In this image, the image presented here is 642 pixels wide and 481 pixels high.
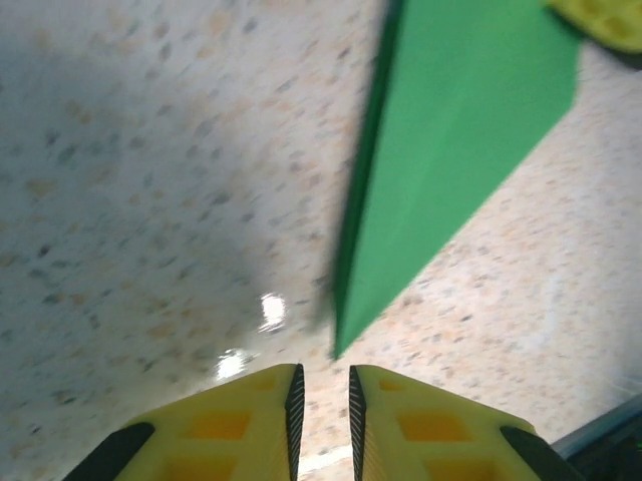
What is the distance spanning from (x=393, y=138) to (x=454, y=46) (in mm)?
37

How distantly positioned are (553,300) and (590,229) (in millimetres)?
44

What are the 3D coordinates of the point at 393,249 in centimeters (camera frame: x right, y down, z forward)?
(2.3, 0.3, 12.4)

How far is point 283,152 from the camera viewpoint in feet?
0.315

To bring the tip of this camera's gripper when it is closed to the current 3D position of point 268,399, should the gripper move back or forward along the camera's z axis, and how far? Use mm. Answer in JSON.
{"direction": "back", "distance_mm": 22}

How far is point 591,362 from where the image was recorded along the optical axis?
0.852ft

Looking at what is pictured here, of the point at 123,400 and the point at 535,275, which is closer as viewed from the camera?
the point at 123,400

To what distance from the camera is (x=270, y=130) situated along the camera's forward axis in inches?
3.65

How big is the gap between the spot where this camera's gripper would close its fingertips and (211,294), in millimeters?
35

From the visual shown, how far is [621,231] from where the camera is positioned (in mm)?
236

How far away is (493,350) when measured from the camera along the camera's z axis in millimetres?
179

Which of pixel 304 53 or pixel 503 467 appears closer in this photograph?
pixel 503 467

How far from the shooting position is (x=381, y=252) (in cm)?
12.1

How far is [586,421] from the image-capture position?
28.2 centimetres

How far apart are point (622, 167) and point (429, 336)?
0.162 metres

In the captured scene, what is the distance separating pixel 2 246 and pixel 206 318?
0.043 metres

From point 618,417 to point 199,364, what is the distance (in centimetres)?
38.6

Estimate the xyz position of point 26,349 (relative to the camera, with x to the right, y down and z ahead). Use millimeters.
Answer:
(-57, 21, 75)

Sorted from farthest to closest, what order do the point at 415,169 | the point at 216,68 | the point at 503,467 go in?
the point at 415,169
the point at 216,68
the point at 503,467

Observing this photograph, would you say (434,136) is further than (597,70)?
No

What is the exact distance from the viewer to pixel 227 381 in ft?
0.334

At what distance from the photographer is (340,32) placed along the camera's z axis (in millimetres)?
97

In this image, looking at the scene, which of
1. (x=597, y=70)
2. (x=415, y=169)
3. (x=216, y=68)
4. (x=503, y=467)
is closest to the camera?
(x=503, y=467)

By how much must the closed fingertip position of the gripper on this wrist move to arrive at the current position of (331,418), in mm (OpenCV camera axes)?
(2, 24, 35)

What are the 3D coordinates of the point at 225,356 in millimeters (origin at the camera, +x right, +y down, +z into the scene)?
(-25, 30, 100)

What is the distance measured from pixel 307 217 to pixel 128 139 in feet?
0.152

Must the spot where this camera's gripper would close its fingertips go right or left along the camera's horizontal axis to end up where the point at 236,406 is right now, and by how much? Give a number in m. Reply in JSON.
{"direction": "left", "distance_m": 0.016}
